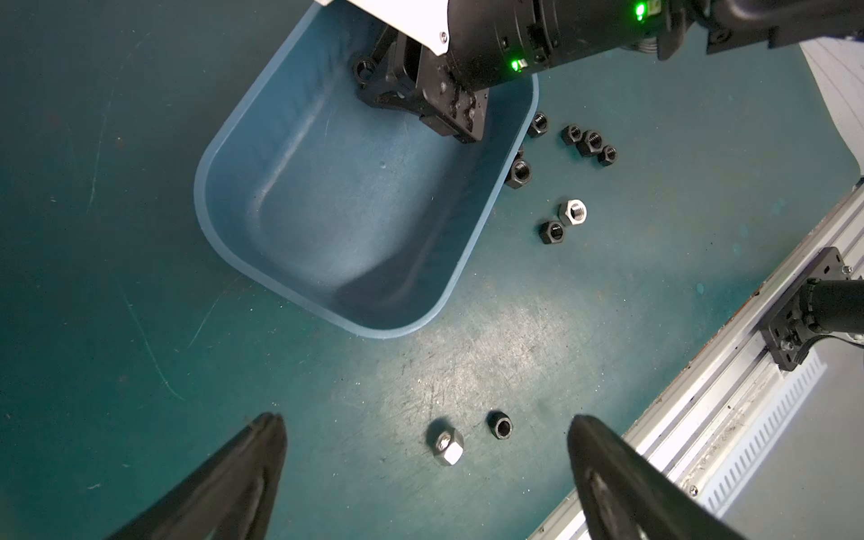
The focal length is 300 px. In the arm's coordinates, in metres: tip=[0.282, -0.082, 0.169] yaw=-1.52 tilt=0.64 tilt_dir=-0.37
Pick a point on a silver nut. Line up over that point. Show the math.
Silver nut: pixel (445, 441)
Where the gripper would land: (370, 350)
Offset right in the image ≈ 0.063 m
Offset up in the image ≈ -0.070 m
Image right, in the arm's axes = (cos(yaw), sin(yaw)) = (cos(-1.52), sin(-1.52)) = (0.051, -0.999)
Image up, in the arm's axes = (-sin(yaw), cos(yaw)) = (0.999, 0.051)
Move = offset right × image right + offset up × image up = 0.063 × (0.051, -0.999) + (-0.070) × (0.999, 0.051) = (-0.067, -0.067) m
Goal = tip + move = (0.282, -0.082) + (-0.067, -0.067) = (0.215, -0.149) m
Length of the move = √((-0.067)² + (-0.067)²) = 0.095 m
Already lined up (within 0.02 m)? 0.095 ≥ 0.02, so no
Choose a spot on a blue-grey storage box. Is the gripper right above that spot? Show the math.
Blue-grey storage box: pixel (328, 224)
Where the gripper would land: (370, 350)
Offset right in the image ≈ -0.035 m
Offset up in the image ≈ 0.094 m
Image right, in the arm's axes = (cos(yaw), sin(yaw)) = (cos(-1.52), sin(-1.52)) = (0.051, -0.999)
Image up, in the arm's axes = (-sin(yaw), cos(yaw)) = (0.999, 0.051)
Move = offset right × image right + offset up × image up = -0.035 × (0.051, -0.999) + 0.094 × (0.999, 0.051) = (0.092, 0.040) m
Goal = tip + move = (0.282, -0.082) + (0.092, 0.040) = (0.374, -0.042) m
Length of the move = √(0.092² + 0.040²) = 0.100 m
Lined up (within 0.02 m)? 0.100 ≥ 0.02, so no
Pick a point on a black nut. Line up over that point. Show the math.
Black nut: pixel (499, 425)
Where the gripper would land: (370, 350)
Offset right in the image ≈ 0.117 m
Offset up in the image ≈ -0.067 m
Image right, in the arm's axes = (cos(yaw), sin(yaw)) = (cos(-1.52), sin(-1.52)) = (0.051, -0.999)
Image up, in the arm's axes = (-sin(yaw), cos(yaw)) = (0.999, 0.051)
Move = offset right × image right + offset up × image up = 0.117 × (0.051, -0.999) + (-0.067) × (0.999, 0.051) = (-0.061, -0.120) m
Goal = tip + move = (0.282, -0.082) + (-0.061, -0.120) = (0.221, -0.202) m
Length of the move = √((-0.061)² + (-0.120)²) = 0.135 m
Already lined up (within 0.02 m)? 0.135 ≥ 0.02, so no
